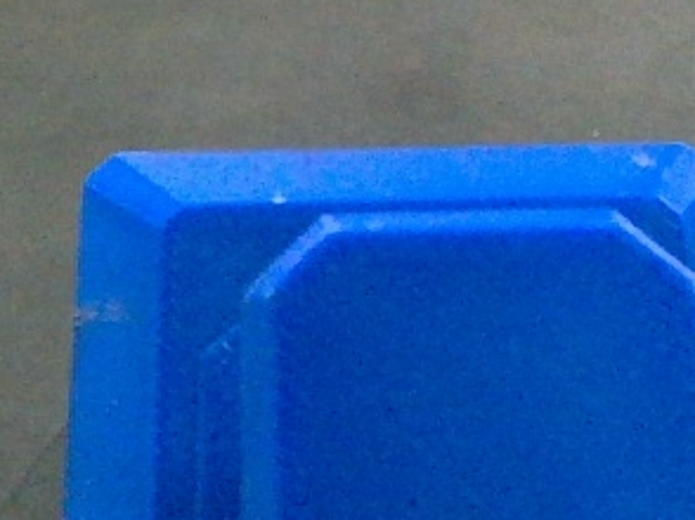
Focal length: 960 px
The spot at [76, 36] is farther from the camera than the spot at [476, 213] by 0.724m.
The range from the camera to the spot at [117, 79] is 0.722m.
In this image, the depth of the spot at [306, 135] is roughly 0.669m.
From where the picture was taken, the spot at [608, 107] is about 0.733m away.
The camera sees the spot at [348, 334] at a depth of 0.062m.
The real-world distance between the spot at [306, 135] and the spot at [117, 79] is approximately 0.166m.
